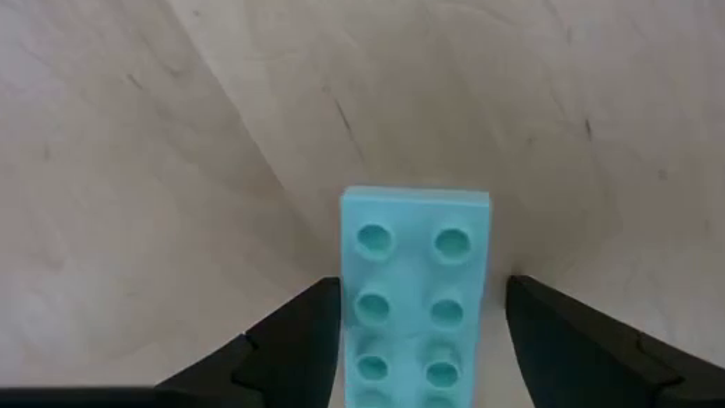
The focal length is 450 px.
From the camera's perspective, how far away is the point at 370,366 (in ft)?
0.37

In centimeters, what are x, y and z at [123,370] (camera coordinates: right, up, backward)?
(-7.5, -5.2, -14.2)

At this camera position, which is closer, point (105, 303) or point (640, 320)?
point (640, 320)

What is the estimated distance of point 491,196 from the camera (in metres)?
0.10

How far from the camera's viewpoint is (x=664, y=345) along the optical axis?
66 millimetres

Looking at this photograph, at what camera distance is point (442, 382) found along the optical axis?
108 millimetres

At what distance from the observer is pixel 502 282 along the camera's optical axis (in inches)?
4.29

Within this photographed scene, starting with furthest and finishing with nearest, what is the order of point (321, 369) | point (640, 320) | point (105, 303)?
point (105, 303) → point (640, 320) → point (321, 369)

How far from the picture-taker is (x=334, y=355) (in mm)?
96

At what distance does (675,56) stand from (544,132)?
2.8cm

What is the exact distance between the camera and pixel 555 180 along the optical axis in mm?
99

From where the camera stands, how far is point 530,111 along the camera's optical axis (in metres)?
0.10

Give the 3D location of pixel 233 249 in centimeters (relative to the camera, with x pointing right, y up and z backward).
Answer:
(-3.4, -1.2, -12.0)

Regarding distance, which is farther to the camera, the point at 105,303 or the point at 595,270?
the point at 105,303

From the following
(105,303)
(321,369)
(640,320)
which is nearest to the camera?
(321,369)

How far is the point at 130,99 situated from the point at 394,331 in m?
0.09

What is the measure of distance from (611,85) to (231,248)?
97 millimetres

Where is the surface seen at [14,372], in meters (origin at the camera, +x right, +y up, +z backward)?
(-0.115, -0.056, -0.151)

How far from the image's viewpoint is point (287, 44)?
0.10m

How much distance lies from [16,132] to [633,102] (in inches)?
5.87

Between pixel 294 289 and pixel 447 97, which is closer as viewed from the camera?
pixel 447 97

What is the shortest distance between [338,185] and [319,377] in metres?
0.04

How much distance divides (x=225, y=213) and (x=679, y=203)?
0.350 ft
